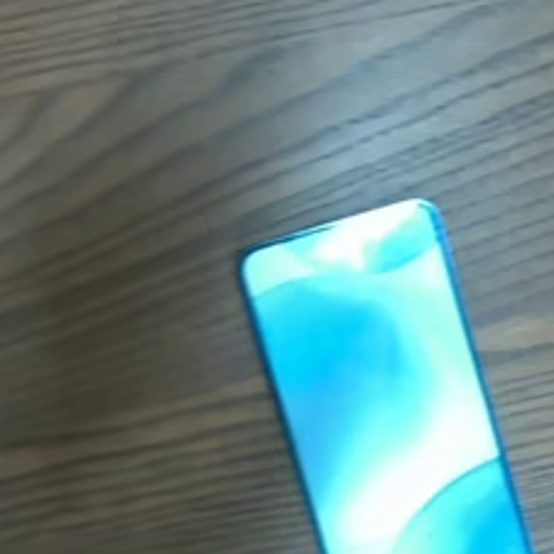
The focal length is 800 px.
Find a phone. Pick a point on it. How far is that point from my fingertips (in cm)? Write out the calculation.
Where the fingertips would meet: at (347, 486), depth ≈ 9.5 cm
Phone: at (349, 285), depth ≈ 29.0 cm
Forward = object depth - fingertip depth = 29.0 - 9.5 = 19.5 cm
Right of the fingertips ≈ -0.1 cm
Down from the fingertips ≈ -0.4 cm
Straight-line distance = √(forward² + right² + down²) = √(19.5² + (-0.1)² + (-0.4)²) = 19.5 cm
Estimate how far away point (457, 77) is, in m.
0.302
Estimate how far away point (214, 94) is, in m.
0.294
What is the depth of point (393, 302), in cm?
29.1
